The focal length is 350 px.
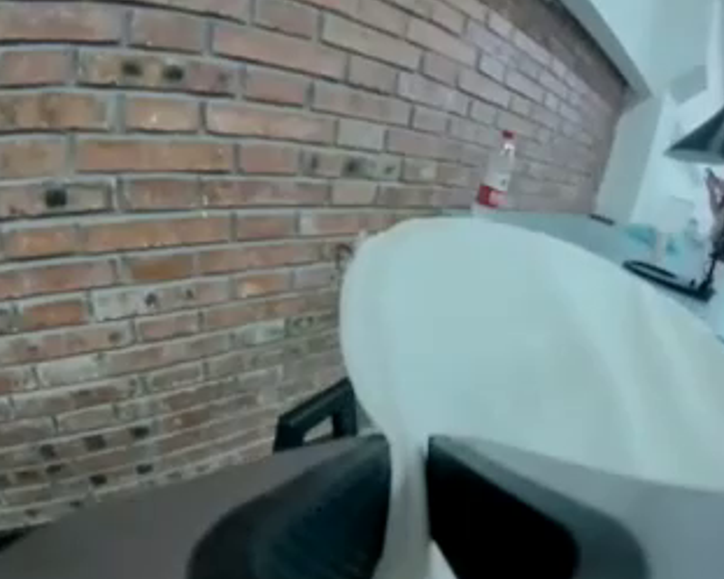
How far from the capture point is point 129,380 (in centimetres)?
58.9

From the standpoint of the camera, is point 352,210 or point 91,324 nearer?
point 91,324

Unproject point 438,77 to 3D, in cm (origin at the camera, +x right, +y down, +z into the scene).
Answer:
(16.4, -47.2, 68.5)

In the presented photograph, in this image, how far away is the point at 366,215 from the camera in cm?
74.5

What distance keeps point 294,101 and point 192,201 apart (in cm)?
23.9

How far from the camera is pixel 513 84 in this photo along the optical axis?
2.700 feet

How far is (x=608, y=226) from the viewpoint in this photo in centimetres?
121.9

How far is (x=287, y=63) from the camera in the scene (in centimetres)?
50.8

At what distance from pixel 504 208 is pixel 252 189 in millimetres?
806

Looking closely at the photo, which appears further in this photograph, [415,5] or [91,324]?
[415,5]

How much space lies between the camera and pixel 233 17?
0.428 meters

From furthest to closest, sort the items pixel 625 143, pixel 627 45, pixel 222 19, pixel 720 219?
pixel 625 143 > pixel 627 45 > pixel 720 219 > pixel 222 19

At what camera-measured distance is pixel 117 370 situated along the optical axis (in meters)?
0.568

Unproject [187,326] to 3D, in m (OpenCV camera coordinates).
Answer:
(-0.321, 0.071, 0.618)

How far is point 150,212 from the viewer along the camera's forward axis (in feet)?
1.637

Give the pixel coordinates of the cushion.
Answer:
[571,345]

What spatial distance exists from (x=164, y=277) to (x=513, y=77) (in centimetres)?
97.5

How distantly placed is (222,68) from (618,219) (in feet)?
5.919
